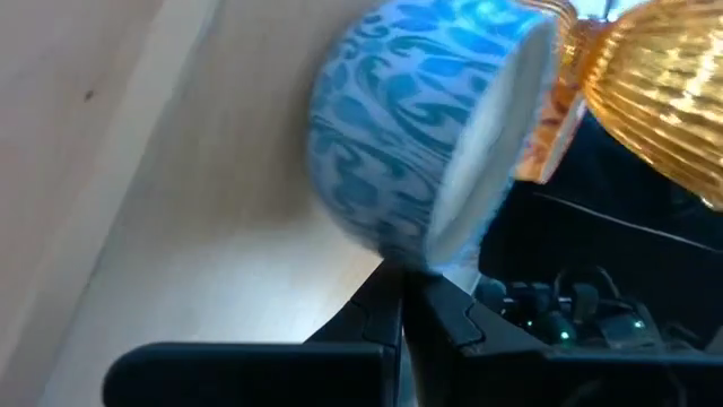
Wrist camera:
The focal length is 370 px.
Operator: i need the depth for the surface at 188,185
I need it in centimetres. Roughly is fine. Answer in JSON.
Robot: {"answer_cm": 23}
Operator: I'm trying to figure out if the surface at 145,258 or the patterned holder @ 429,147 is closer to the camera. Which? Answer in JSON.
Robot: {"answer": "patterned holder @ 429,147"}
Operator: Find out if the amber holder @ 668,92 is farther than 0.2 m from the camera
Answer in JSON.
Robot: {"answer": false}
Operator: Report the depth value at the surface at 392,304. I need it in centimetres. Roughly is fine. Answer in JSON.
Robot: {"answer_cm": 7}
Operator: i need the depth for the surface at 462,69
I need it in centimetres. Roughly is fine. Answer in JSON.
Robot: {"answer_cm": 9}
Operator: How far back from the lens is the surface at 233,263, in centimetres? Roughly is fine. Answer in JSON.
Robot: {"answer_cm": 29}
